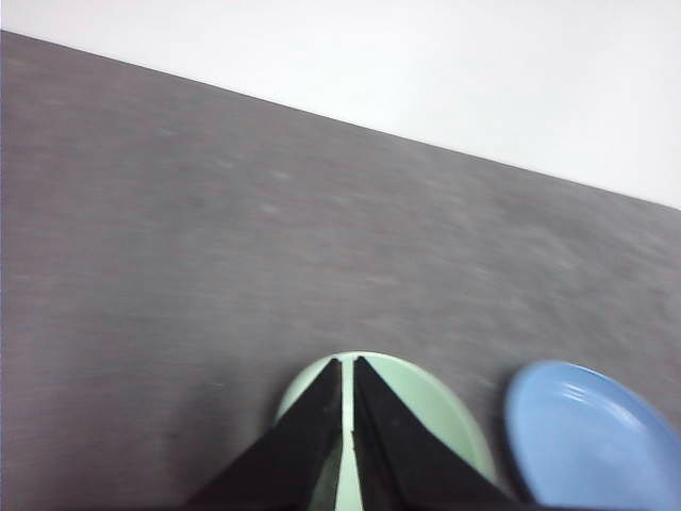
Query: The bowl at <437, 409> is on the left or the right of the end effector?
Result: Pretty sure it's right.
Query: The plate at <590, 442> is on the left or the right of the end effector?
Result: Right for the plate at <590, 442>.
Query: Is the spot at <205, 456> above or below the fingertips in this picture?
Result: The spot at <205, 456> appears below the fingertips in the picture.
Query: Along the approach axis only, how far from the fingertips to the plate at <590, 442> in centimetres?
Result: Close to 23.7 centimetres.
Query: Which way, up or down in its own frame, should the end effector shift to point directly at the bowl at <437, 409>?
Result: In the tool frame, pointing straight at the bowl at <437, 409> requires the gripper to move down.
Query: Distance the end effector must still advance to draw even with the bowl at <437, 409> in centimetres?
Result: 17.6 centimetres along the approach axis.
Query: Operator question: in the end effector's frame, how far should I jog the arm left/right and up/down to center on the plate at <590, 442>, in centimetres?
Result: You'd move 21.0 centimetres to the right and 23.1 centimetres down.
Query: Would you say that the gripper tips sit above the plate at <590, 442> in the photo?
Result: Yes.
